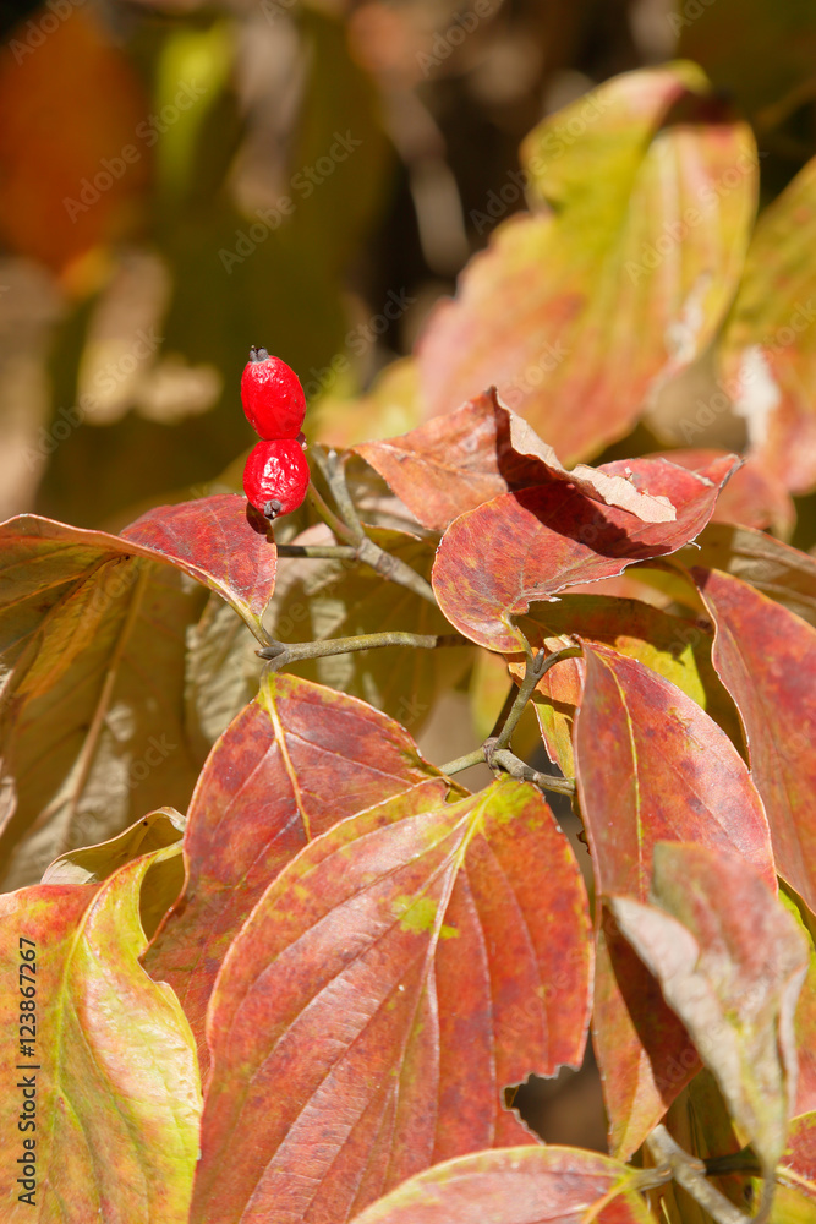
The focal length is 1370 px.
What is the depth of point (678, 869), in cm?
14.9
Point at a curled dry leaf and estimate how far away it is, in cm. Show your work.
Pixel: (726, 979)
Endpoints: (679, 845), (772, 1175)
Size in pixels = √((772 - 679)² + (1175 - 845)²) = 343 px
Actual size ≈ 3.7 cm
Depth = focal length × actual size / size in pixels = 1370 × 3.7 / 343 = 14.8 cm
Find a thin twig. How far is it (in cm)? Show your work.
Pixel: (351, 644)
Endpoints: (258, 654), (466, 639)
Size in pixels = √((466 - 258)² + (654 - 639)²) = 209 px
Actual size ≈ 2.8 cm
Depth = focal length × actual size / size in pixels = 1370 × 2.8 / 209 = 18.4 cm
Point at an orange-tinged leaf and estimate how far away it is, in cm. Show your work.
Pixel: (623, 826)
Endpoints: (630, 1153), (656, 676)
Size in pixels = √((656 - 630)² + (1153 - 676)²) = 478 px
Actual size ≈ 5.8 cm
Depth = focal length × actual size / size in pixels = 1370 × 5.8 / 478 = 16.6 cm
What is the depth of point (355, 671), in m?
0.241
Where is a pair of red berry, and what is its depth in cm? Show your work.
Pixel: (277, 435)
Endpoints: (264, 349), (279, 514)
Size in pixels = √((279 - 264)² + (514 - 349)²) = 166 px
Actual size ≈ 2.3 cm
Depth = focal length × actual size / size in pixels = 1370 × 2.3 / 166 = 19.0 cm
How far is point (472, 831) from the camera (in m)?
0.171
